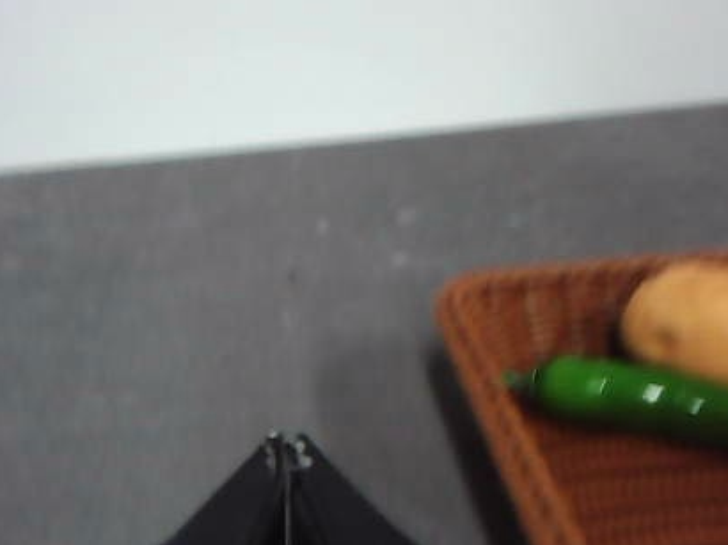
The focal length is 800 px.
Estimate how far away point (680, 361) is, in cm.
36.3
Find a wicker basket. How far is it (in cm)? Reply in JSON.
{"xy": [641, 524], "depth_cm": 32.4}
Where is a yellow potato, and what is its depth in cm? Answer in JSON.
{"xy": [725, 323], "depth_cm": 35.2}
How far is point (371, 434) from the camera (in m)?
0.402
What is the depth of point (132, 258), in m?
0.593
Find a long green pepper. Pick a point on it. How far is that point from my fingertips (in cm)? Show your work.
Where the fingertips would meet: pixel (293, 493), depth ~ 12.3 cm
Long green pepper: pixel (615, 394), depth ~ 35.7 cm
Ahead = object depth - fingertip depth = 35.7 - 12.3 = 23.4 cm
Right of the fingertips ~ 14.4 cm
Down from the fingertips ~ 1.3 cm
Total distance = sqrt(ahead**2 + right**2 + down**2) = sqrt(23.4**2 + 14.4**2 + 1.3**2) = 27.5 cm
